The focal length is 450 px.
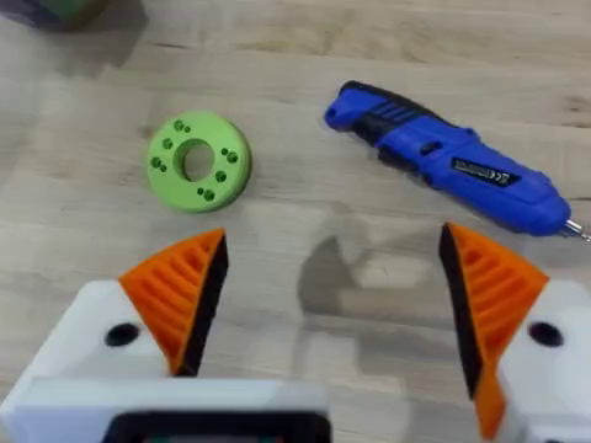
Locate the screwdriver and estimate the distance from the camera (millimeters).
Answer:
[451, 156], 335 millimeters

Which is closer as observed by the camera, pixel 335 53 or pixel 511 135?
pixel 511 135

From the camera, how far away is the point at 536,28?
37.0cm

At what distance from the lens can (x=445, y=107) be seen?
0.379m

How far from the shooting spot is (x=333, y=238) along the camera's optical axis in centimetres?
38.8

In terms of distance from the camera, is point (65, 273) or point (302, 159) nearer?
point (302, 159)

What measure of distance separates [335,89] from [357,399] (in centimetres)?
26.8

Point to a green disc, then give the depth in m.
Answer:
(198, 160), 0.412 m

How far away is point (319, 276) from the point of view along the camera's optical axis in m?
0.388

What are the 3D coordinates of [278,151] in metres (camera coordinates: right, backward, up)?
(-0.015, -0.402, 0.062)

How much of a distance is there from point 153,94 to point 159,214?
114 mm

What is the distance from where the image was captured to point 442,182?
34.4 cm

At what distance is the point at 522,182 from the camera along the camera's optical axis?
12.81 inches

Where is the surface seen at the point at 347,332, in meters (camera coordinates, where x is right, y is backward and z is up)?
(0.045, -0.381, -0.094)

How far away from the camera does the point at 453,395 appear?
1.188 feet

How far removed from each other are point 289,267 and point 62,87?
0.925 feet

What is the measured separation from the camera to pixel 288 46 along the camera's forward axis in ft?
1.336

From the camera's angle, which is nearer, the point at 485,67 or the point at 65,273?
the point at 485,67

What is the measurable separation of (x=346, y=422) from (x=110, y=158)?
1.044 ft
